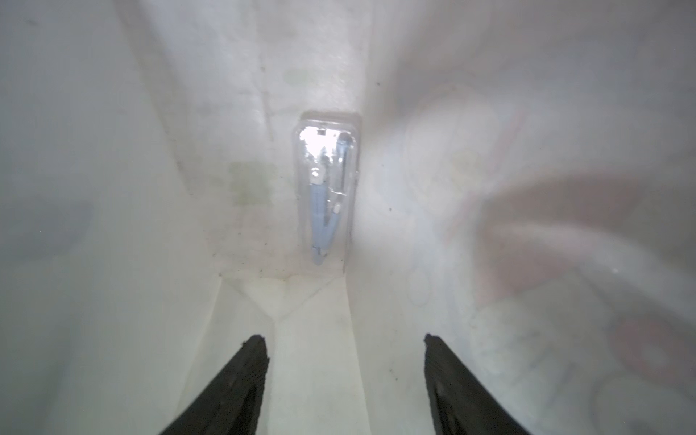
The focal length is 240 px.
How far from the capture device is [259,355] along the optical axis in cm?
8.9

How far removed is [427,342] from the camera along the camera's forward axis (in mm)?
95

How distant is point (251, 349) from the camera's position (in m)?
0.084

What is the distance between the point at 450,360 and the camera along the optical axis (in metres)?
0.079

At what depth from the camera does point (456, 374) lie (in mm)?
73
